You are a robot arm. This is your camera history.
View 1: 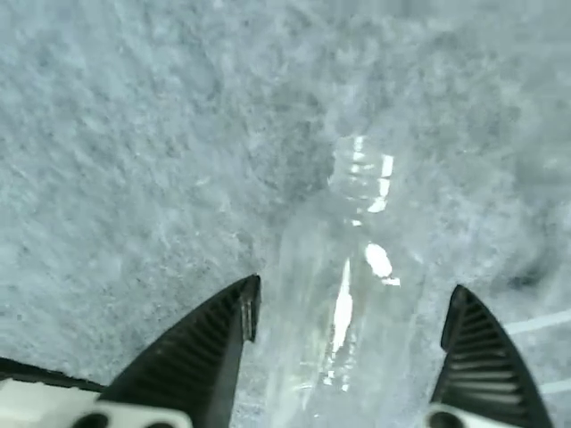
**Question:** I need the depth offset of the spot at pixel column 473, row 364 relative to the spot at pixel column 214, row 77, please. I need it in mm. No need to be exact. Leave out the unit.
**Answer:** -27

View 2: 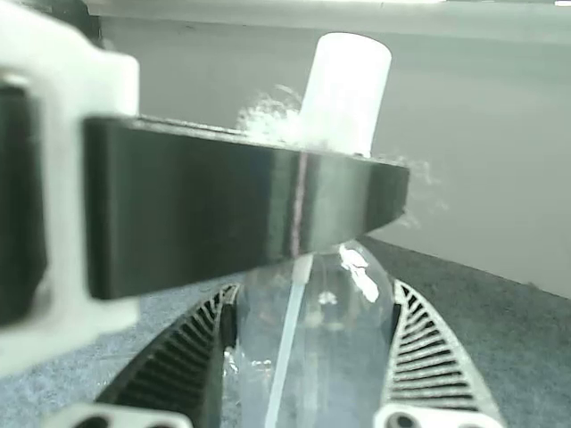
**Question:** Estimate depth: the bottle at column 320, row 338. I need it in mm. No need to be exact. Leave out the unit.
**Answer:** 103

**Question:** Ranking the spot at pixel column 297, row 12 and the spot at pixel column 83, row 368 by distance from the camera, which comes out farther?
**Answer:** spot at pixel column 297, row 12

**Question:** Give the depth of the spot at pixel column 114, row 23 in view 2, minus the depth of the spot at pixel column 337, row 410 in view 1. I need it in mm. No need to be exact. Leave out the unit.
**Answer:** 459

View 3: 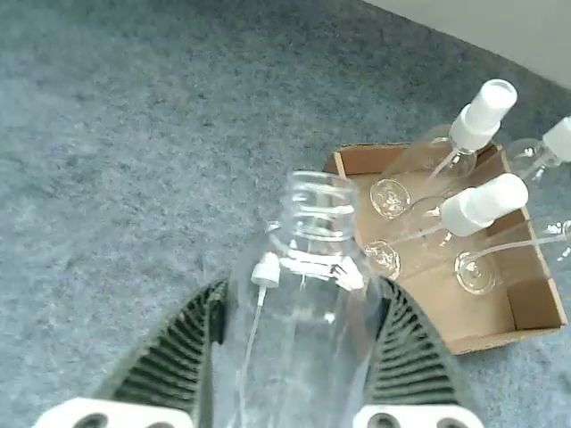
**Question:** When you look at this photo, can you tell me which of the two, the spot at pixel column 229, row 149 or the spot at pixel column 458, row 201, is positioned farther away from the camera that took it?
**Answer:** spot at pixel column 229, row 149

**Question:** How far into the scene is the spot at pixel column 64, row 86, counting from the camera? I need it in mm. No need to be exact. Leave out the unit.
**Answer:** 309

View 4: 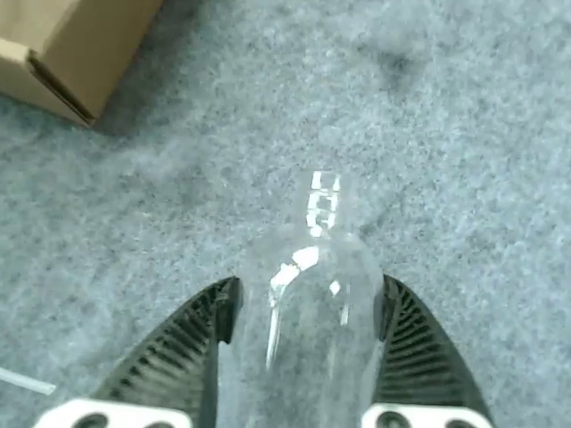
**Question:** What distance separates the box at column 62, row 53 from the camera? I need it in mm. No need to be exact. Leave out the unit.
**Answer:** 121

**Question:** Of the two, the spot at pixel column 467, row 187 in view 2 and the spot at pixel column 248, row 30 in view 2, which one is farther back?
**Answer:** spot at pixel column 248, row 30 in view 2

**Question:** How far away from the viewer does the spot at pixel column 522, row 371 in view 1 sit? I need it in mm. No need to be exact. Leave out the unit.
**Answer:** 84

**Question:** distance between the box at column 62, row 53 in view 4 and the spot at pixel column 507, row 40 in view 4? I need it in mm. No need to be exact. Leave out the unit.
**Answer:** 166

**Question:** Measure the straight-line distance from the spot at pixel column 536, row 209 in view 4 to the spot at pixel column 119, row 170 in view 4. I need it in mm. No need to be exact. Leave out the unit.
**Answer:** 157

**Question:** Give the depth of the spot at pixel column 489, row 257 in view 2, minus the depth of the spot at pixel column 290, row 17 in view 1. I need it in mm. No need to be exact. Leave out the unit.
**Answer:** 337

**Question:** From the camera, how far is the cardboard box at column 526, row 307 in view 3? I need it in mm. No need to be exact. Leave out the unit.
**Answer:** 321

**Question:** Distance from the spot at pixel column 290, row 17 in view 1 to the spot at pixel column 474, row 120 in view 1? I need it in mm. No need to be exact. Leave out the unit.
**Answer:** 59

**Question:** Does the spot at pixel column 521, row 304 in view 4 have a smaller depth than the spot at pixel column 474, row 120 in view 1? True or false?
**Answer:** false

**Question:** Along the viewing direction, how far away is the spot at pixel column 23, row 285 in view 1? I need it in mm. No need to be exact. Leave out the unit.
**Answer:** 151

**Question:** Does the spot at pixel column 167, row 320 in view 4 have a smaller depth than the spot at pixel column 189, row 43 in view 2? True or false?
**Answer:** true

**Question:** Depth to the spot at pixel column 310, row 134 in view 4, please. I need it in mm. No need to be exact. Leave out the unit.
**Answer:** 155

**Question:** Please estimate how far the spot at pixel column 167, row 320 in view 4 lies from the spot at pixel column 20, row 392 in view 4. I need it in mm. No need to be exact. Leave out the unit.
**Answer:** 74

